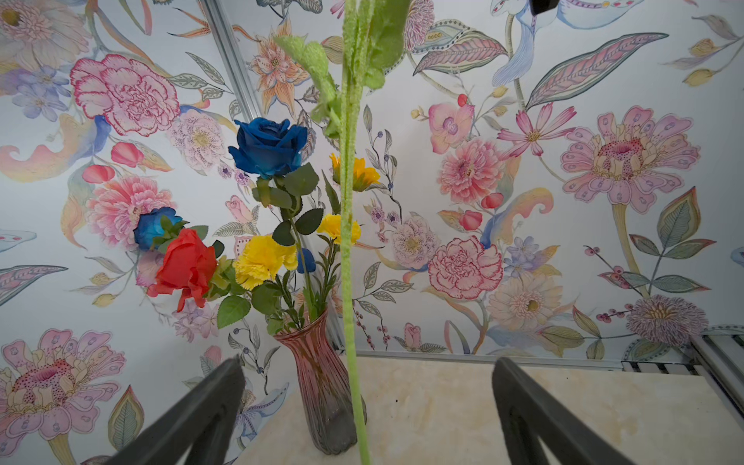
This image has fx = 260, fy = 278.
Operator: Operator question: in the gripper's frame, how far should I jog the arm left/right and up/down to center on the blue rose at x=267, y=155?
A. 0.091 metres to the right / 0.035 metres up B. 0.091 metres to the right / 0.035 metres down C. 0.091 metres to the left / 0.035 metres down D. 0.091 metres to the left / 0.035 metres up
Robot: D.
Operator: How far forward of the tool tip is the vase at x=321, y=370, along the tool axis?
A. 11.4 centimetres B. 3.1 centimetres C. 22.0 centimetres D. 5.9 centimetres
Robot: C.
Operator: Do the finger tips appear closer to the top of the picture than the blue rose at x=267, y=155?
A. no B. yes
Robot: A.
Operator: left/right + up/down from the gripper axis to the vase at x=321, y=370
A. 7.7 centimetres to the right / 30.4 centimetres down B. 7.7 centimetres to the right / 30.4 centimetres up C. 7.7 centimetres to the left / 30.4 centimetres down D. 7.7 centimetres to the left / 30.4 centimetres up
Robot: C.
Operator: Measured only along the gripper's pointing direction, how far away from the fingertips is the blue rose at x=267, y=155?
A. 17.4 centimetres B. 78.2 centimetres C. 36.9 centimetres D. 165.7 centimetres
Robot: A.
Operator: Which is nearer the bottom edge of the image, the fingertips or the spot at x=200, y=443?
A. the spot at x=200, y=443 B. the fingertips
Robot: A.
